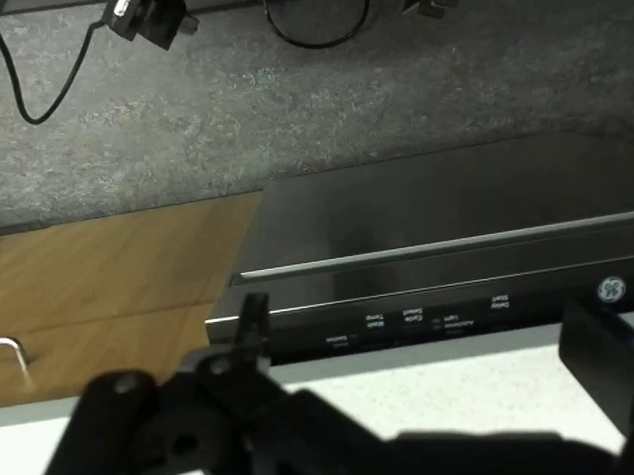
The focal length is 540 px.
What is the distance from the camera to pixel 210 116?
1226 mm

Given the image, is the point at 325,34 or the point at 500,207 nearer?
the point at 500,207

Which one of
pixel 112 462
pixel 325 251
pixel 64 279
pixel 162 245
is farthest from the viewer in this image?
pixel 162 245

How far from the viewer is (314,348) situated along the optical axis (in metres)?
0.44

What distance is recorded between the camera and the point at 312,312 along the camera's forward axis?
1.452 ft

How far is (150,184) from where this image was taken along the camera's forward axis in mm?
1272

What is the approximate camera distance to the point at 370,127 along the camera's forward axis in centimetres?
124.5

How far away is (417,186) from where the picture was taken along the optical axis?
82.9cm

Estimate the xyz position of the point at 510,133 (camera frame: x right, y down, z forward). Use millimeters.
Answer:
(446, -239, 1264)

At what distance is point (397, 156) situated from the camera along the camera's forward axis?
4.160 feet

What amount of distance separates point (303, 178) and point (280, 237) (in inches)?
17.04

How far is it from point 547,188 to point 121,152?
94.0 cm

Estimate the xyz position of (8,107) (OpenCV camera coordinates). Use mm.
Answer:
(-700, -295, 1218)

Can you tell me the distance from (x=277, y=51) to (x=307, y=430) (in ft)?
3.89

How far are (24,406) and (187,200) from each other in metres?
0.92

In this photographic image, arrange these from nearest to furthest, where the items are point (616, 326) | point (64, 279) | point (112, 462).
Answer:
point (112, 462)
point (616, 326)
point (64, 279)

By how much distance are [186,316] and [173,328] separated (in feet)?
0.09

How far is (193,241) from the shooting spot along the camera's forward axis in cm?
86.1

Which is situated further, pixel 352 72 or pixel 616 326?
pixel 352 72

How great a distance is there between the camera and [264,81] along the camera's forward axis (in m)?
1.21

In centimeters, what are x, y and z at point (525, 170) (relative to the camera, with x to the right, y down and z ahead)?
(30.7, -9.9, 80.9)

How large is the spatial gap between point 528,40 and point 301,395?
1279mm
